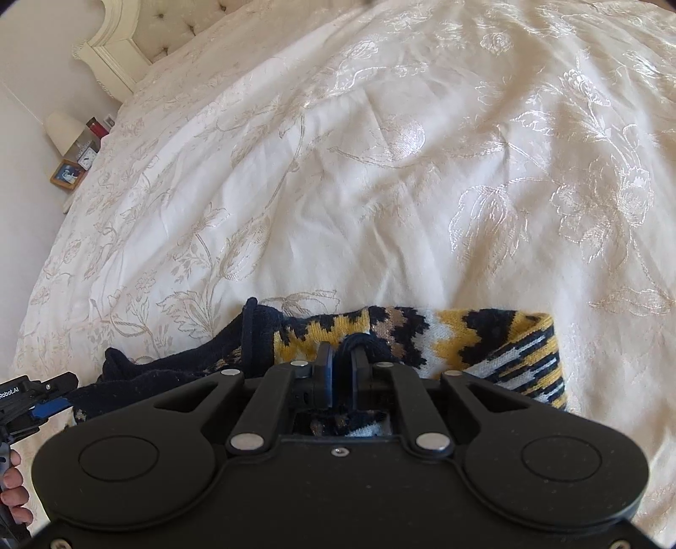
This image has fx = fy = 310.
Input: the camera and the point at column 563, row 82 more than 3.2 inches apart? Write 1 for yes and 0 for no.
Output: 1
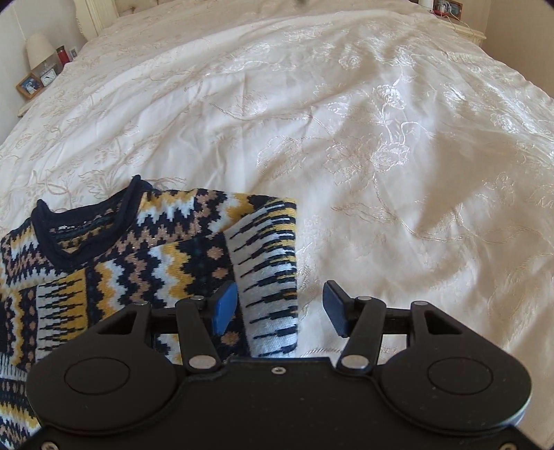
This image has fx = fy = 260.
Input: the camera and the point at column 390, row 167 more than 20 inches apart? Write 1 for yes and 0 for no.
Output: 0
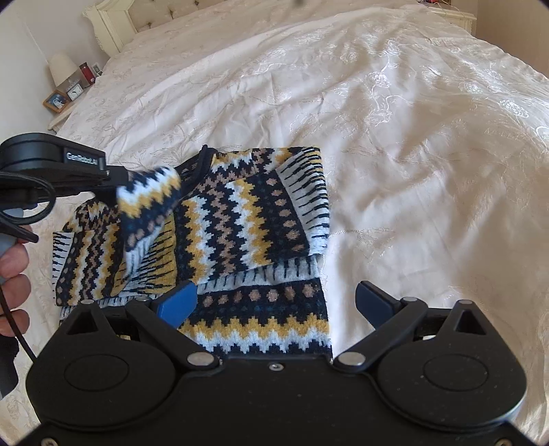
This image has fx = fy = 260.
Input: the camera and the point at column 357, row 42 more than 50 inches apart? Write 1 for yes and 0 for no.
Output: 0
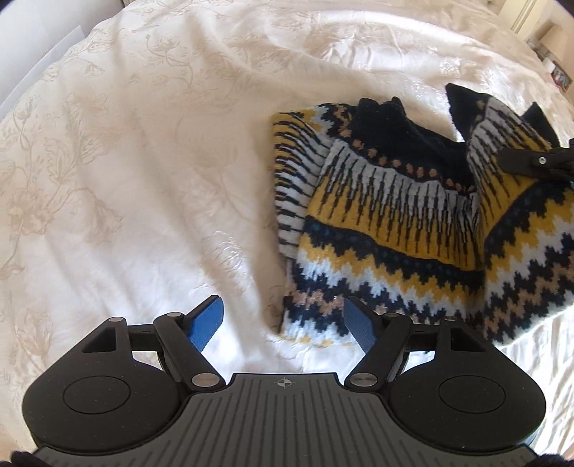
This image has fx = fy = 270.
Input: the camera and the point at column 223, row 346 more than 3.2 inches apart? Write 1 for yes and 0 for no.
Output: 1
